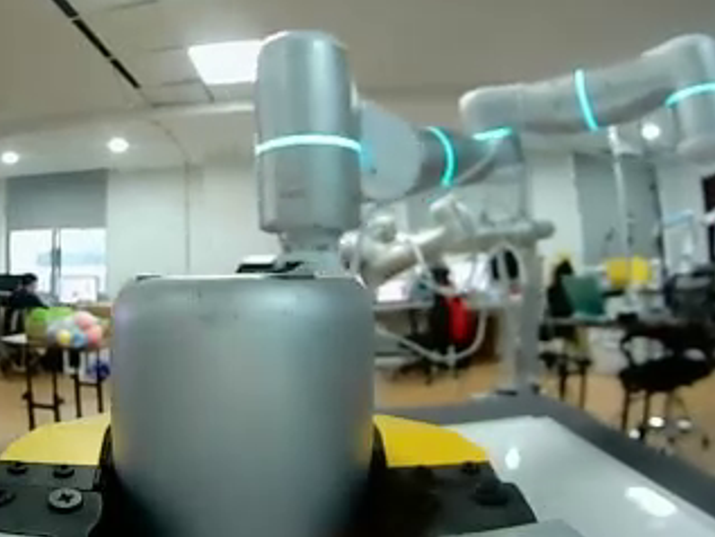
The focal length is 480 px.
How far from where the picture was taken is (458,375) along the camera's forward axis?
14.232ft

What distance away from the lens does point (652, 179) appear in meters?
4.573

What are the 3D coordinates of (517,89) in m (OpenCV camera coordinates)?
(0.292, -0.299, 0.763)

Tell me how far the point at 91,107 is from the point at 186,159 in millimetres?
1437

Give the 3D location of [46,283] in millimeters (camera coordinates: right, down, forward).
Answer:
(-3417, 243, 4508)

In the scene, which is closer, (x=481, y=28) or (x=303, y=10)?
(x=303, y=10)

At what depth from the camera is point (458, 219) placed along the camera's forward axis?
5.590ft

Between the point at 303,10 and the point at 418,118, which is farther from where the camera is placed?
the point at 418,118

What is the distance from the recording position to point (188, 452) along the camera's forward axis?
7.1 centimetres

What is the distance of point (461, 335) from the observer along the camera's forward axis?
4671 millimetres

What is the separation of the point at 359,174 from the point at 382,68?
3.426m

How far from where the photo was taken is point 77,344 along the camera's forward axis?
6.069ft

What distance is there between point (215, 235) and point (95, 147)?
1564 mm

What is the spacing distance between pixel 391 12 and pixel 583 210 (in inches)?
134.66

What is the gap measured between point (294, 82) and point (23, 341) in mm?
2163

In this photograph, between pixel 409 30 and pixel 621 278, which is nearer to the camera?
pixel 409 30

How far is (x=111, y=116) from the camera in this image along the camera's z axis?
145.02 inches

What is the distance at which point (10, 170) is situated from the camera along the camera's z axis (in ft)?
14.240

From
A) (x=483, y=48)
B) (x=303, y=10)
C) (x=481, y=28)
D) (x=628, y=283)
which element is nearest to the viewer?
(x=303, y=10)

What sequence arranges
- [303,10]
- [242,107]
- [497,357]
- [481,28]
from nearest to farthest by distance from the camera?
[303,10]
[481,28]
[242,107]
[497,357]

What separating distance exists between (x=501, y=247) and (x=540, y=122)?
1417 mm

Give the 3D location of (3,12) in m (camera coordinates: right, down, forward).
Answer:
(-1.989, -1.473, 1.896)

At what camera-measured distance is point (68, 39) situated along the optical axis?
2.401 m
